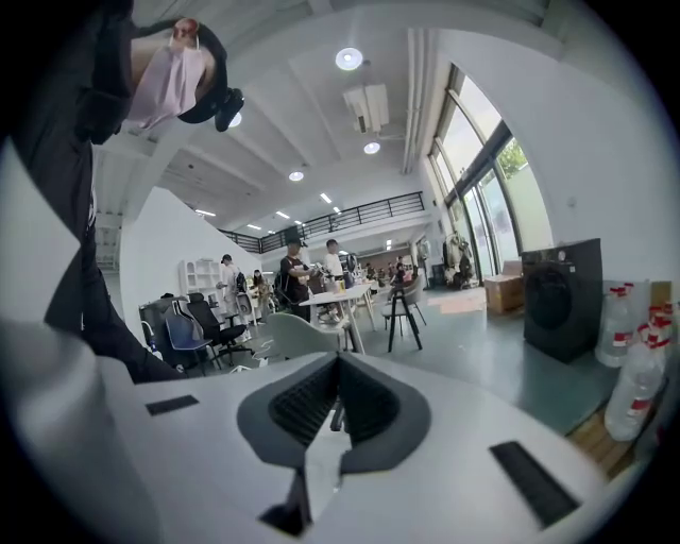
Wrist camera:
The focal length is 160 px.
How far away from the viewer does the spot at pixel (478, 293) sit? Answer: 2.79 meters
What's the camera depth reading for the spot at pixel (406, 169)? Answer: 5.33 meters
How far would I have to move to get from the spot at pixel (323, 149) to the spot at pixel (352, 152) in a straight line? Answer: 1.09 meters
What distance separates the spot at pixel (352, 152) from the camera? Answer: 5.27 meters
Measure how far the spot at pixel (438, 240) and the spot at pixel (478, 293) are from each other. Answer: 2.86 meters
